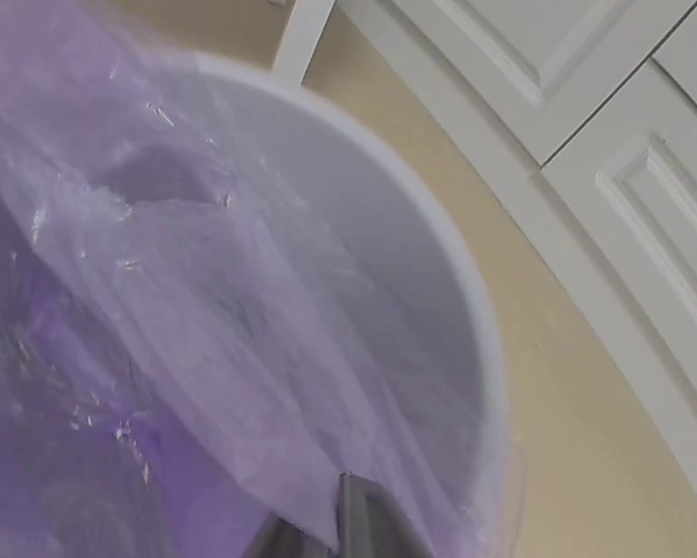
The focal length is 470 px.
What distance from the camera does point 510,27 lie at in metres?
0.479

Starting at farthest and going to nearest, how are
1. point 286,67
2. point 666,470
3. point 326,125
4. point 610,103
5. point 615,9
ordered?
point 666,470 → point 610,103 → point 615,9 → point 286,67 → point 326,125

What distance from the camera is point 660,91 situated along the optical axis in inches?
15.04

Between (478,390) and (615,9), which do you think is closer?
(478,390)

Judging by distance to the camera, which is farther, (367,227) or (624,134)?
(624,134)

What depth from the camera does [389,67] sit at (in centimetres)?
65.5

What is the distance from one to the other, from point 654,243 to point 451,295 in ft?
1.290

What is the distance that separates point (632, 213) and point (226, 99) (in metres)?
0.444

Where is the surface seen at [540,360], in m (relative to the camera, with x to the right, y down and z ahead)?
(0.212, 0.091, 0.498)

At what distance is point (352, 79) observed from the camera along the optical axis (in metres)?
0.609

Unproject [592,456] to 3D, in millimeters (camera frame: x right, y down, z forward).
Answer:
(262, 194, 462)

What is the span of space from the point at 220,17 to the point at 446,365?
0.595 meters

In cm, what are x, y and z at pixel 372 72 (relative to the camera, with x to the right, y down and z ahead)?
(3.7, -29.4, 63.4)

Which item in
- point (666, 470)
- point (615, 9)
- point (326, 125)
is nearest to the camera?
point (326, 125)

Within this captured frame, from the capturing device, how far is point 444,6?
20.91 inches

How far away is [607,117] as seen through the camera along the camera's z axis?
1.427 feet

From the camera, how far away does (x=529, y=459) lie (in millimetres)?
433

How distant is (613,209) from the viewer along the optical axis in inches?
18.43

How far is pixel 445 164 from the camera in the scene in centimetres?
59.4

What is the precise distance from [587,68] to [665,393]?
1.247 ft

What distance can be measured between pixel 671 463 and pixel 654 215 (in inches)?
12.20

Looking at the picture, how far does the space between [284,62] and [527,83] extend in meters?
0.310

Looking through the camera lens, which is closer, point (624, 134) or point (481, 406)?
point (481, 406)
